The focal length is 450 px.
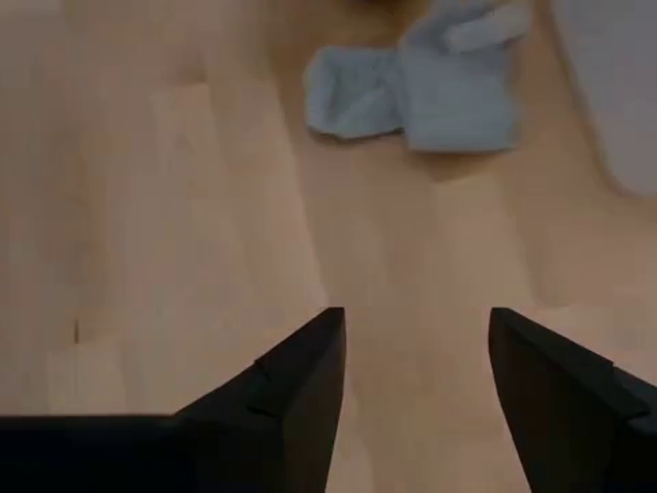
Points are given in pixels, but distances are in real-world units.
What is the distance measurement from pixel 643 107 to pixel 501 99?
0.281ft

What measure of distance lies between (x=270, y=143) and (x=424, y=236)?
0.402ft

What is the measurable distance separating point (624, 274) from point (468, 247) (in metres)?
0.111

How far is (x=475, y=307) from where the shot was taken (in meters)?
0.287

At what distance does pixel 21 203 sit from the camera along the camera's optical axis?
1.000 feet

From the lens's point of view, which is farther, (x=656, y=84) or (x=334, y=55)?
(x=334, y=55)

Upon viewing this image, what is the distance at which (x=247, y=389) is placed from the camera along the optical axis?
66 mm

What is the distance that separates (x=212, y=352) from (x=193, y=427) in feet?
0.847

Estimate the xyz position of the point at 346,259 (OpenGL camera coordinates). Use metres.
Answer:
(0.013, -0.009, -0.291)

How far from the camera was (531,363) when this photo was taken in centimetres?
7.8

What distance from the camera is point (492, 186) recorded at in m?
0.298

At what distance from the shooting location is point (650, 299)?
280 millimetres

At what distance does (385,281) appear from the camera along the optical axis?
290 mm

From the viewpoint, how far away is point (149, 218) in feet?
0.984

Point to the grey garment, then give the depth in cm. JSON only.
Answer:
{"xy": [427, 80], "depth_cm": 28.1}

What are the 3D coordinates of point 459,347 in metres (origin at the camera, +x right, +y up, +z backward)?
(0.086, -0.066, -0.284)
